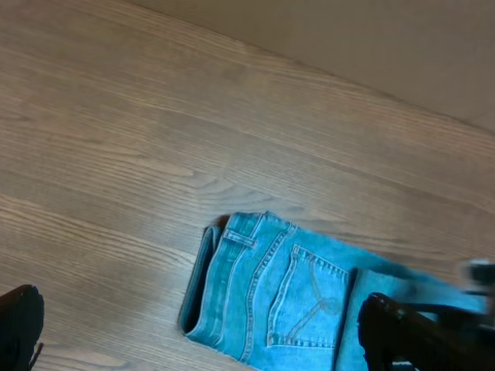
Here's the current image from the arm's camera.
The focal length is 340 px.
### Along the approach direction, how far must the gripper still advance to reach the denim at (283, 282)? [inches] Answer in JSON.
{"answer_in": 12.0}

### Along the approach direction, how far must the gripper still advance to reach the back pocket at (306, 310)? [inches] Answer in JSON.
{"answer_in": 11.3}

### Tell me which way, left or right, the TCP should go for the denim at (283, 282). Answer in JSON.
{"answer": "right"}

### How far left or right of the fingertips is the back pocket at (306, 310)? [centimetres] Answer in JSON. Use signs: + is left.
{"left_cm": -15.0}

